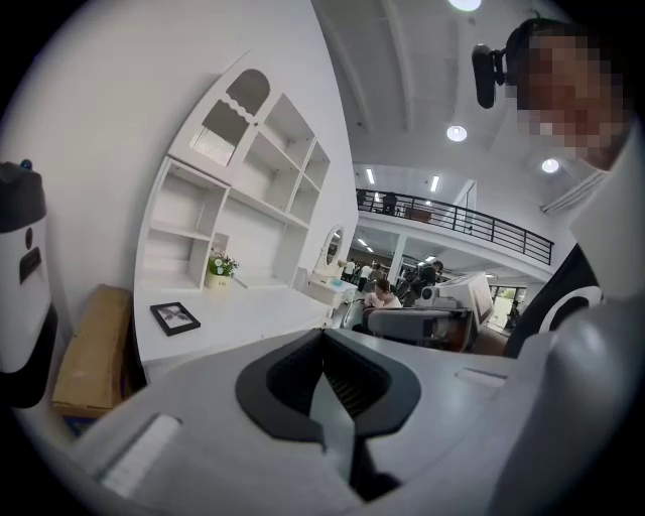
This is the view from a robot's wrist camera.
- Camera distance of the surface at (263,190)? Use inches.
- 40.3 in
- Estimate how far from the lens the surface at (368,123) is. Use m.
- 3.822 m
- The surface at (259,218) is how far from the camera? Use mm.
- 1076 mm
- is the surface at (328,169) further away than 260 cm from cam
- no
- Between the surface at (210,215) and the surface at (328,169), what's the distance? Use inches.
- 39.4 in
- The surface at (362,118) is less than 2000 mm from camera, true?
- no
